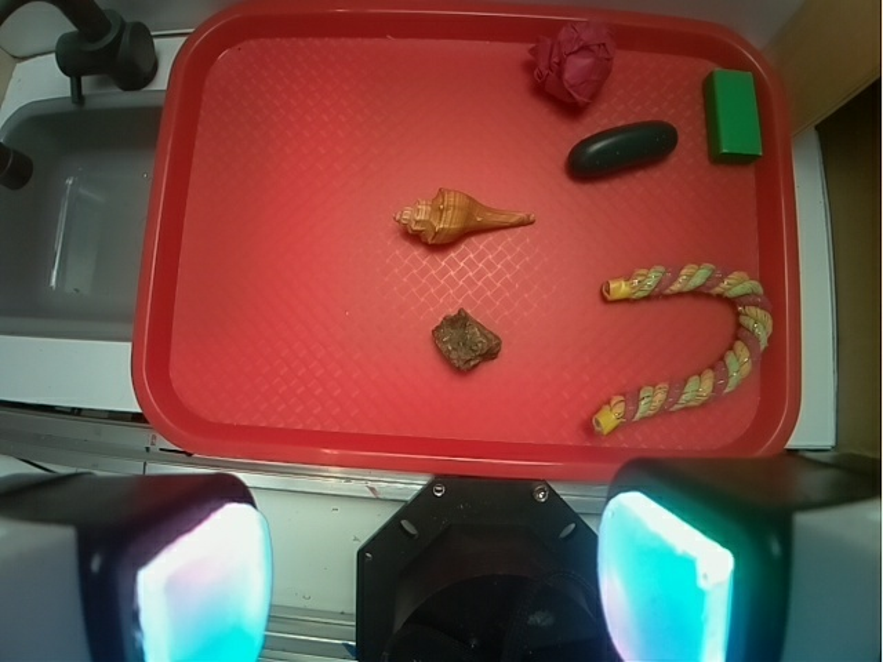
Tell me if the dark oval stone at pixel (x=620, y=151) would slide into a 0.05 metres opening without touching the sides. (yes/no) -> Yes.
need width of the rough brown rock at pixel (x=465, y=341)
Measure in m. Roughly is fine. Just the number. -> 0.04
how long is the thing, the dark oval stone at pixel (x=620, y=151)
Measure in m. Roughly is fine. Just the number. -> 0.07
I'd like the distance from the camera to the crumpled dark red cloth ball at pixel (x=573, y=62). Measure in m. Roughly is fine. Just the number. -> 0.26
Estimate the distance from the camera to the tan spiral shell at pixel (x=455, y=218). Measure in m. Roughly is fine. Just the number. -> 0.27
